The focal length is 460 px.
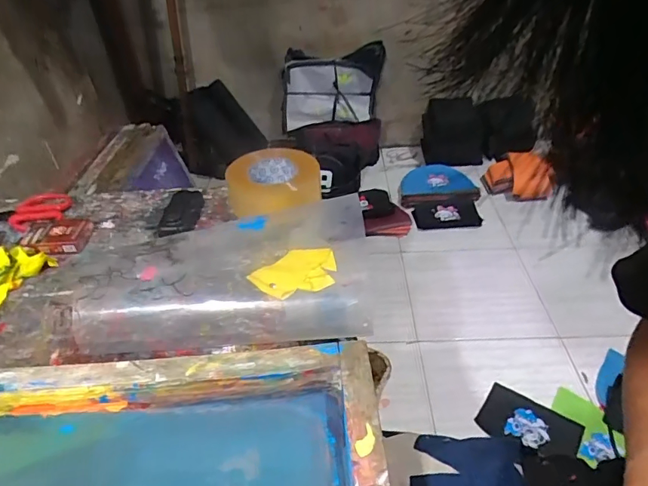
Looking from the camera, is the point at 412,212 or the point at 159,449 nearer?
the point at 159,449

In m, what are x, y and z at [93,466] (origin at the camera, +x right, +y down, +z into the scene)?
(-0.211, 0.205, 0.419)

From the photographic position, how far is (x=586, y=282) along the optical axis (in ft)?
4.429

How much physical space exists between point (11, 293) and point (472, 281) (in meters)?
1.182

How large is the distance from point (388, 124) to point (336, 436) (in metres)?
1.585

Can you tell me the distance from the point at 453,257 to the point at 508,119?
2.286ft

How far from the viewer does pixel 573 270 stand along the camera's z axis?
1395 mm

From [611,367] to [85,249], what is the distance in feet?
3.938

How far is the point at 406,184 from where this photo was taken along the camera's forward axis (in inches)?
67.74

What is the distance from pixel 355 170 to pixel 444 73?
1.818 ft

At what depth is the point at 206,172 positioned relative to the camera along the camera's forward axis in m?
1.995

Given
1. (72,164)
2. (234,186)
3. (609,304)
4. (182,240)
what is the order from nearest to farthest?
(182,240), (234,186), (72,164), (609,304)

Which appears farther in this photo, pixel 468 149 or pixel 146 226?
pixel 468 149

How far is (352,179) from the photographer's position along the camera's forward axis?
1782 mm

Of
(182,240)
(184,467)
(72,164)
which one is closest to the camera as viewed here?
(184,467)

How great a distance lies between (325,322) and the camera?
1.214 metres

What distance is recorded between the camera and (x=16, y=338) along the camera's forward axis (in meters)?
0.543

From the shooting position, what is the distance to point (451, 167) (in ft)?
5.960

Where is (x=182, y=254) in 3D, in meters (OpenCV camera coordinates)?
(-0.158, 0.013, 0.513)

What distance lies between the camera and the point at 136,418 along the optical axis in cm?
45.6

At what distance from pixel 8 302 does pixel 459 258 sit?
1225 mm

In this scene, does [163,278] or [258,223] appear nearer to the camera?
[163,278]

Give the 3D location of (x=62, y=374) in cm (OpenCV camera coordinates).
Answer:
(-26.2, 13.2, 45.7)
